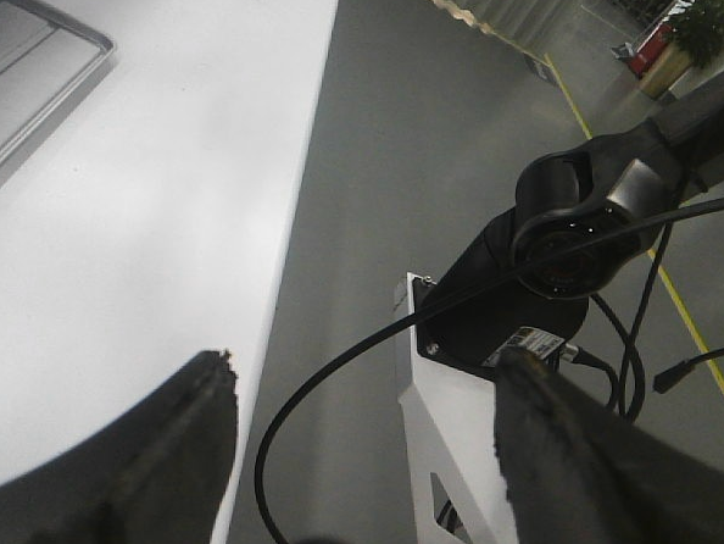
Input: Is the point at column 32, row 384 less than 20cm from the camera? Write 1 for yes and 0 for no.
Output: 0
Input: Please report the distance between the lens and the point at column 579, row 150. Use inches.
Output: 15.8in.
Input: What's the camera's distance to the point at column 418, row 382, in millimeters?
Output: About 418mm from the camera.
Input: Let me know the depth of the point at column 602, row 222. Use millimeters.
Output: The depth is 342mm.
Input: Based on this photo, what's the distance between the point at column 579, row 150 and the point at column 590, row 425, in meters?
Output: About 0.351m, straight-line.
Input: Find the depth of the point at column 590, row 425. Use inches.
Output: Estimated at 3.4in.
